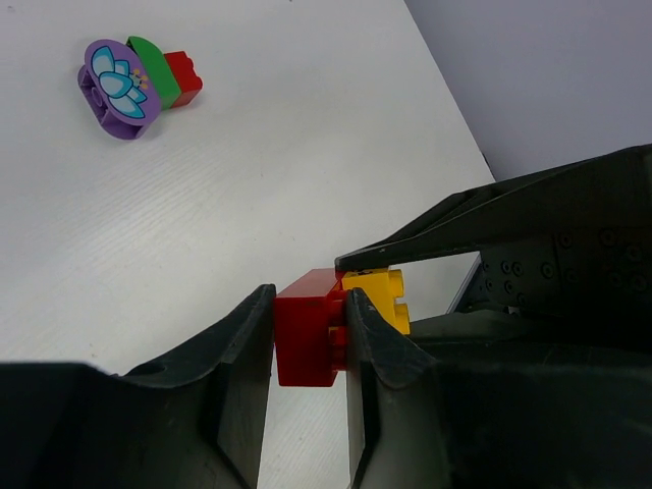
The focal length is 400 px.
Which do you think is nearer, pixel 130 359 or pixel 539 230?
pixel 539 230

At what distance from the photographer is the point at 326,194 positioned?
42.3cm

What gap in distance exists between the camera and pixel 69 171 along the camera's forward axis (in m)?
0.276

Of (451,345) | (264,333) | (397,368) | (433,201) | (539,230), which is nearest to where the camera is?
(397,368)

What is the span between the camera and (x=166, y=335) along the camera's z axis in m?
0.301

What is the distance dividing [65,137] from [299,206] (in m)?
0.202

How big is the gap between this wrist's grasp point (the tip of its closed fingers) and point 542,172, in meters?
0.100

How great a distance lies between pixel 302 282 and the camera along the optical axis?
16.2 centimetres

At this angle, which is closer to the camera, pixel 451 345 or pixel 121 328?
pixel 451 345

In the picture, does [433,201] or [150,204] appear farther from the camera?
[433,201]

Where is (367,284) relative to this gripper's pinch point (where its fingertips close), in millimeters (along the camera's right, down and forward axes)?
(23, -3, 8)

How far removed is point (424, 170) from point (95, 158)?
1.303 feet

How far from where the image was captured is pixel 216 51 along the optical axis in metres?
0.363

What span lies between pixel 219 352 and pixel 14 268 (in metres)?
0.238

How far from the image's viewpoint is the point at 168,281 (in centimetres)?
30.8

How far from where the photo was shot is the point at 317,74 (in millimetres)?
440

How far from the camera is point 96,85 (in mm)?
266

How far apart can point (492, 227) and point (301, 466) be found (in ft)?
1.000

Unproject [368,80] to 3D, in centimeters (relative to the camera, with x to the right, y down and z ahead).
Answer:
(5.8, -21.1, 49.4)

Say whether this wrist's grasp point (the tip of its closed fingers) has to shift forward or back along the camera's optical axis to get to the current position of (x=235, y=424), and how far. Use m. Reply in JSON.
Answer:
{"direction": "back", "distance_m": 0.071}

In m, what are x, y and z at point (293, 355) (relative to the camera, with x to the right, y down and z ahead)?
(-0.009, 0.035, 0.132)

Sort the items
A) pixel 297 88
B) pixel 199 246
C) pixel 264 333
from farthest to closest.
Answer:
pixel 297 88 → pixel 199 246 → pixel 264 333

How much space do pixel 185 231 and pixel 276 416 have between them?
17.8 centimetres

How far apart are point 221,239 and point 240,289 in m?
0.046

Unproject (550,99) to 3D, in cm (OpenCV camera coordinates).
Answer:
(34.6, -22.9, 59.6)

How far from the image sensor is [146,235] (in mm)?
302

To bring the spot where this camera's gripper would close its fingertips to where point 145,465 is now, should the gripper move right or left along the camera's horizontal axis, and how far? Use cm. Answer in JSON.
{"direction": "left", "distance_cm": 1.6}
